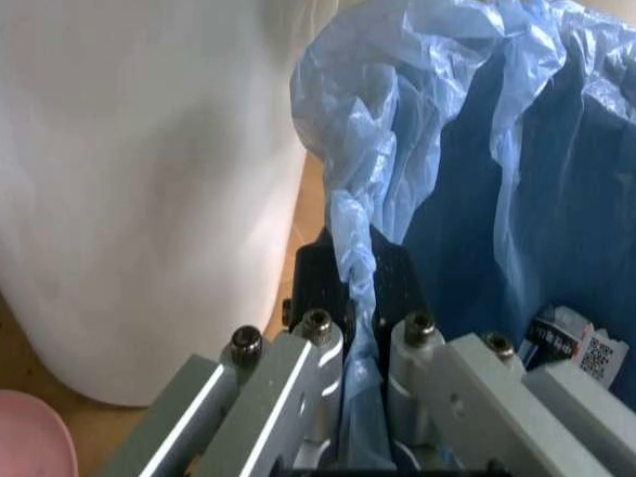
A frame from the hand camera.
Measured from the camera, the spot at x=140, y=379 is 39 cm away.
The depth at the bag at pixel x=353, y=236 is 11 cm.
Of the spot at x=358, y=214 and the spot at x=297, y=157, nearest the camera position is the spot at x=358, y=214.
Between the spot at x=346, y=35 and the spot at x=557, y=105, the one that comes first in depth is the spot at x=346, y=35.
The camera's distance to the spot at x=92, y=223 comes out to 26 cm.
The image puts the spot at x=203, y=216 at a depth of 29 cm.
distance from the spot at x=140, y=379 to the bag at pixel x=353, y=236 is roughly 37 cm
